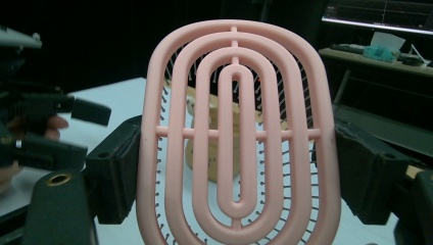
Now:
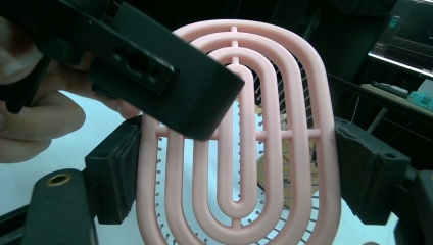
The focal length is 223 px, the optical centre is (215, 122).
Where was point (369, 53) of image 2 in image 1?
[322, 18]
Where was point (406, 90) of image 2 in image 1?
[363, 46]
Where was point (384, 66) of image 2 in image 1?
[341, 28]
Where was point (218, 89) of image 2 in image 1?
moved
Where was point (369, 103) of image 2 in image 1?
[334, 66]
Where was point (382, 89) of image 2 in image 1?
[340, 50]
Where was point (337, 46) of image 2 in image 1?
[294, 17]
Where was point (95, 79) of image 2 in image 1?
moved
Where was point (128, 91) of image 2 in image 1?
moved
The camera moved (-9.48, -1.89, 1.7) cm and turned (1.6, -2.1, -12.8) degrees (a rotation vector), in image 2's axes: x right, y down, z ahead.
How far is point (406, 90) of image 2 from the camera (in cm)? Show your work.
Match in image 1: (363, 46)
Lens distortion: small
With the camera's turn undone = (363, 46) rotated by (-1.6, 2.1, 12.8) degrees = (387, 87)
Shift in x = 387 − 406 = -19 px
Pixels from centre = 387 − 215 = 172 px
Depth = (focal length × move right − pixels from centre × move ahead) / shift = (223 × (-9.48) − 172 × 1.7) / (-19) = (-2114.04 − 292.4) / (-19) = -2406.44 / (-19) = 126.7 cm
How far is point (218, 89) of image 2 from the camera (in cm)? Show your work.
Match in image 1: it moved, so can't triangulate
Estimated depth ≈ 6.0 cm
